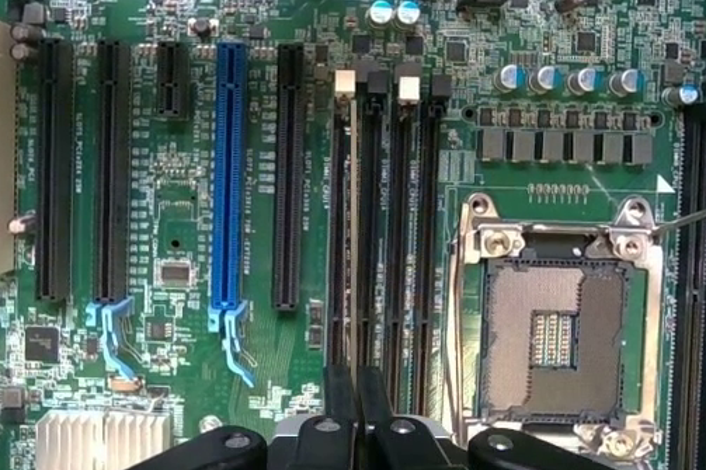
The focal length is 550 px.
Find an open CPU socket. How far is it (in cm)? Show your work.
Pixel: (557, 341)
Opposite edges: (478, 327), (659, 330)
Span in pixels = sqrt((659 - 478)^2 + (330 - 327)^2) = 181 px
True span ≈ 6.6 cm
Depth = focal length * true span / span in pixels = 550 * 6.6 / 181 = 20.1 cm
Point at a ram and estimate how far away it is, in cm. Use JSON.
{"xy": [350, 242], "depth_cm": 19.4}
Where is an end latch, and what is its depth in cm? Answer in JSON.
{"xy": [347, 86], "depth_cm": 17.8}
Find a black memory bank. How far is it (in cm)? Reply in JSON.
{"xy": [403, 229], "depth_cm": 19.6}
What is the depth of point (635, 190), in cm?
19.7
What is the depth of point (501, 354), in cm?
19.7
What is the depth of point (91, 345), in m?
0.20
